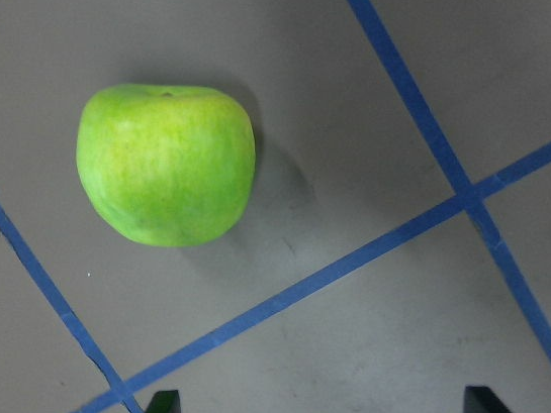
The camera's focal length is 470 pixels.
The move that takes the tool tip to the green apple, in its own frame, is 5.9 cm to the left, 8.5 cm up and 3.7 cm forward.
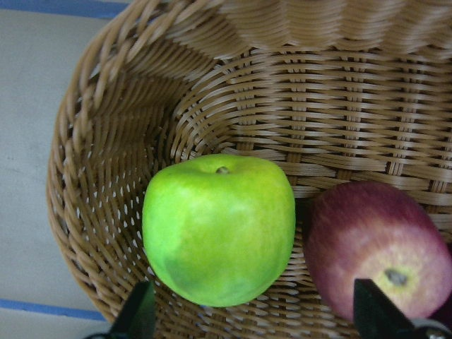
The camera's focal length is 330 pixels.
The move that takes the tool tip to the apple located at x=219, y=211, in its own frame, is 1.6 cm to the left, 3.8 cm up and 0.1 cm back.
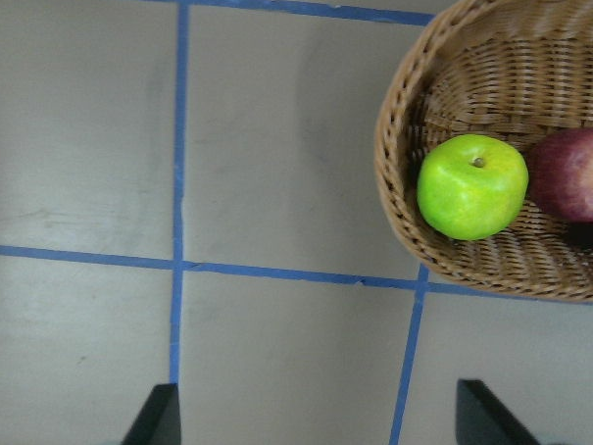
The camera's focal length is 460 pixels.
The move that takes the tool tip to the green apple, in its own frame, is 12.6 cm to the right, 6.7 cm up and 18.1 cm forward.
